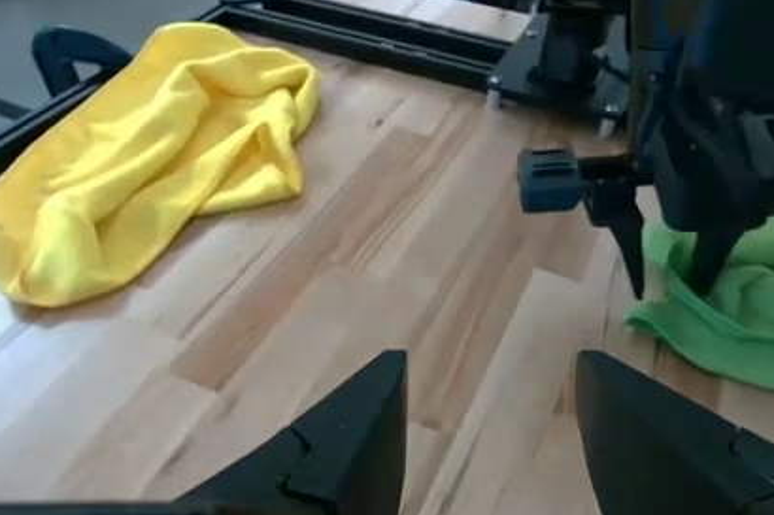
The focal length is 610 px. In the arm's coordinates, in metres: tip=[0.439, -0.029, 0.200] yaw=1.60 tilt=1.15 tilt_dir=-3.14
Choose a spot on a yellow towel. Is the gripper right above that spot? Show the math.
Yellow towel: at (142, 165)
Spot straight below the gripper: below the image
Offset right in the image ≈ -0.224 m
Offset up in the image ≈ 0.311 m
Image right, in the arm's axes = (cos(yaw), sin(yaw)) = (cos(1.60), sin(1.60)) = (-0.029, 1.000)
Image up, in the arm's axes = (-sin(yaw), cos(yaw)) = (-1.000, -0.029)
Move = offset right × image right + offset up × image up = -0.224 × (-0.029, 1.000) + 0.311 × (-1.000, -0.029) = (-0.305, -0.233) m
Goal = tip + move = (0.439, -0.029) + (-0.305, -0.233) = (0.134, -0.262) m
Length of the move = √((-0.305)² + (-0.233)²) = 0.384 m
Lined up (within 0.02 m)? 0.384 ≥ 0.02, so no
